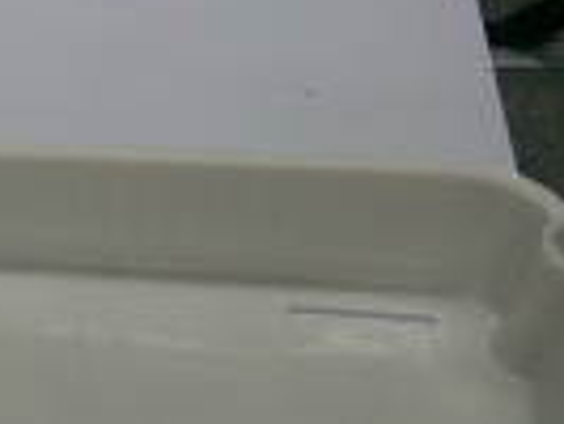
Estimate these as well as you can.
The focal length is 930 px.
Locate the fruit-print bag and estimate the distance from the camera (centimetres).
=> I can't see the fruit-print bag here.
Do you have the tray in sight?
=> Yes.
